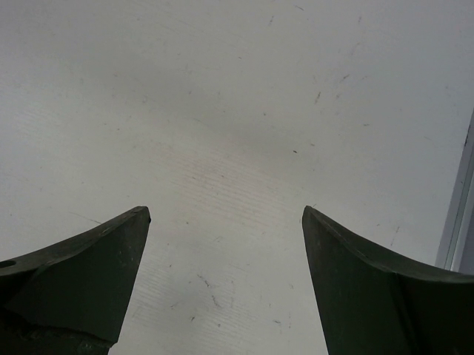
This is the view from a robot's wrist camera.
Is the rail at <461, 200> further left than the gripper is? nope
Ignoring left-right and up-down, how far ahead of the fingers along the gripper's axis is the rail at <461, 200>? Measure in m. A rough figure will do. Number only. 0.12
